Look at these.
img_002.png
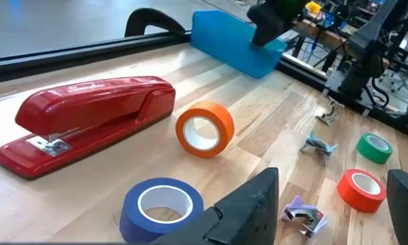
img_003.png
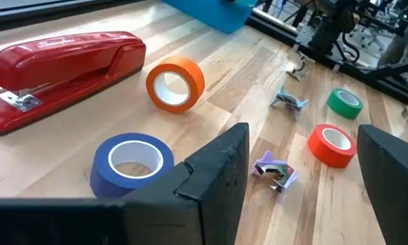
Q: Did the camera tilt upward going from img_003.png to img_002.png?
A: yes
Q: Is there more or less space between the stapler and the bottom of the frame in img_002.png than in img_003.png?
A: less
